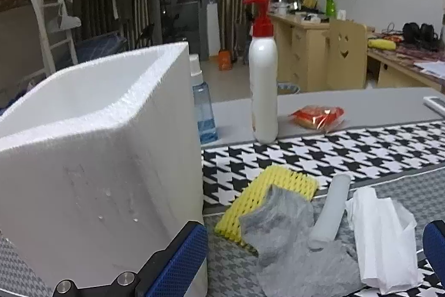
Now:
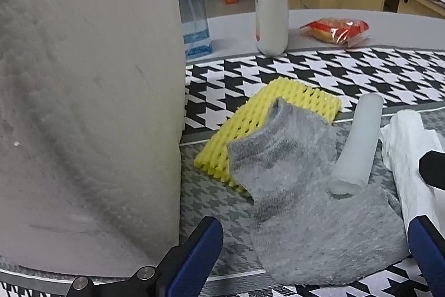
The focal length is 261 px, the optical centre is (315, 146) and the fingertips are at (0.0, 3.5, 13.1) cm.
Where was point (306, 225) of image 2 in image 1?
[293, 268]
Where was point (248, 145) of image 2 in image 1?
[253, 218]
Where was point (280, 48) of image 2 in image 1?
[272, 137]
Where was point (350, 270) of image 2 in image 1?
[322, 294]
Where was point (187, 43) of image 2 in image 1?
[199, 131]
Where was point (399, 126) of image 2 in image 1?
[358, 199]
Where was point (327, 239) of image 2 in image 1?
[306, 276]
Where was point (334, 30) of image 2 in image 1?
[315, 118]
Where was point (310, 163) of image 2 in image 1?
[295, 229]
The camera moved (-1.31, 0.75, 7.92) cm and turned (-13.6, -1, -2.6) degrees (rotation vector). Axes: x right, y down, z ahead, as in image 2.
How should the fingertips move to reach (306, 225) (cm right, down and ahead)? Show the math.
In image 1: (293, 268)
Lens distortion: too large to triangulate
Depth ~ 13.6 cm
Right of the camera = (x - centre x) * depth / focal length = (306 - 315) * 13.6 / 261 = -0.5 cm
Down from the camera = (y - centre y) * depth / focal length = (225 - 146) * 13.6 / 261 = 4.1 cm
Offset = (right, down, depth) - fingertips = (-0.5, 4.1, 13.6) - (0.0, 3.5, 13.1) = (-0.5, 0.6, 0.5) cm
Between the fingers? yes
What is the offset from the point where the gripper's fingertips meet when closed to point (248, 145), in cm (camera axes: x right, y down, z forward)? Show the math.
In image 1: (253, 218)
Lens distortion: too large to triangulate
Depth ~ 14.8 cm
Right of the camera = (x - centre x) * depth / focal length = (248 - 315) * 14.8 / 261 = -3.8 cm
Down from the camera = (y - centre y) * depth / focal length = (145 - 146) * 14.8 / 261 = -0.1 cm
Offset = (right, down, depth) - fingertips = (-3.8, -0.1, 14.8) - (0.0, 3.5, 13.1) = (-3.8, -3.6, 1.7) cm
Between the fingers? no
